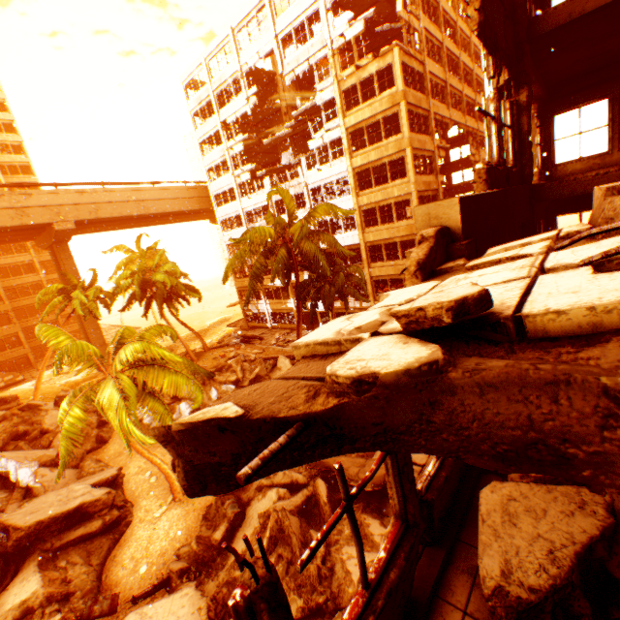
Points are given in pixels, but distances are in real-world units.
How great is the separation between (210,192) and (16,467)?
31742mm

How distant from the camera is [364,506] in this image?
1060 centimetres

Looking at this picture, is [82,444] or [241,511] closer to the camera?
[241,511]

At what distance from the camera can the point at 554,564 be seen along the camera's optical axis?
6.81ft

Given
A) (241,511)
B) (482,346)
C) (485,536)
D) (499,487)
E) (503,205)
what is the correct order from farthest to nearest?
(241,511) → (503,205) → (499,487) → (485,536) → (482,346)

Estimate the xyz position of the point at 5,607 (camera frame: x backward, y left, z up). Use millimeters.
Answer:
(-9305, 9145, -8941)

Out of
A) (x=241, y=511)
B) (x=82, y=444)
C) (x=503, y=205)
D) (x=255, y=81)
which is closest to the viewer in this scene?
(x=503, y=205)

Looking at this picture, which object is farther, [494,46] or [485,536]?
[494,46]

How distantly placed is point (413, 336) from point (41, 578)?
49.2 ft

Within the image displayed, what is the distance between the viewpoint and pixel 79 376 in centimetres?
3681

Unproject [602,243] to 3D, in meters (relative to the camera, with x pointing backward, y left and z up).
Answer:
(-1.46, -1.37, 0.31)

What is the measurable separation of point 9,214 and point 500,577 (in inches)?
1510

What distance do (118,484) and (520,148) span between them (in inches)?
774

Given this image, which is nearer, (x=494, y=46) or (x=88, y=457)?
(x=494, y=46)

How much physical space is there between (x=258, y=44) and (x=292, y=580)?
1429 inches

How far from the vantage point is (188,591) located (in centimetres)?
923

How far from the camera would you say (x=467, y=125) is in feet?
107

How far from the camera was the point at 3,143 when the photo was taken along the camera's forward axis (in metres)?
46.3

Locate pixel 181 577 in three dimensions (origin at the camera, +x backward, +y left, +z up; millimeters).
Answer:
(-10297, 4264, -8897)

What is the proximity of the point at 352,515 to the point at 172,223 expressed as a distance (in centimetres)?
5286

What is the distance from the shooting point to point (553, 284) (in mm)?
1141

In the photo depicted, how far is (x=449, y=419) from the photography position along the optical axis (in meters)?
0.92

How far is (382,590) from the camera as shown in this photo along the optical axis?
2193 mm
